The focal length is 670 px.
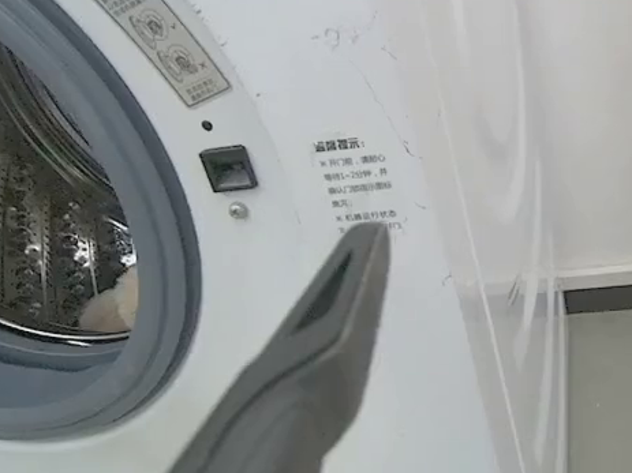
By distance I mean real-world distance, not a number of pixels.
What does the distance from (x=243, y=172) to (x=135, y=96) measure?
0.058m

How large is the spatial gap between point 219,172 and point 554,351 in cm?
49.5

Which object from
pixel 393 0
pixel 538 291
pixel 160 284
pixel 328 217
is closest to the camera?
pixel 393 0

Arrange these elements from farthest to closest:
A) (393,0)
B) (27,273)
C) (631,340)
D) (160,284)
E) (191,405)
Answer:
(631,340) > (27,273) > (191,405) > (160,284) > (393,0)

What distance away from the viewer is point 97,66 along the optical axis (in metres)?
0.338

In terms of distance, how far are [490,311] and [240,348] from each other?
0.140 metres

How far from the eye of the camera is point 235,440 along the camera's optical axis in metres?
0.076

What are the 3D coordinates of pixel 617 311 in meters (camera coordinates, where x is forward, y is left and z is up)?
(0.877, -0.412, -0.108)

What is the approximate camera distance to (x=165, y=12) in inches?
12.17

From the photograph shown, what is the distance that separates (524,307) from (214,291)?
24.0 centimetres

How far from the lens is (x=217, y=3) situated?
278 mm

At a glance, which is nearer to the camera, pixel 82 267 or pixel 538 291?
pixel 538 291

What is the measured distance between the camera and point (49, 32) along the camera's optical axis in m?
0.332

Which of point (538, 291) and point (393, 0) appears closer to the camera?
point (393, 0)

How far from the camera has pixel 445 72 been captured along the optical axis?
1.079 ft

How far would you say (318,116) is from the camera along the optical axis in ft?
0.944

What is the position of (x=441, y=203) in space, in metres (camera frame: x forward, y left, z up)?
(0.303, -0.055, 0.015)

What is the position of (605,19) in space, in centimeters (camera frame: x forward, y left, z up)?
(68.1, -31.0, 24.1)

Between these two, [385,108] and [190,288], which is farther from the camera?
[190,288]

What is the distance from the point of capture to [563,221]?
2.724 ft

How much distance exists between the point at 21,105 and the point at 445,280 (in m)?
0.526

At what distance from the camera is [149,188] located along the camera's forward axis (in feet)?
1.176

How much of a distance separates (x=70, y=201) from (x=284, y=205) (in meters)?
0.447
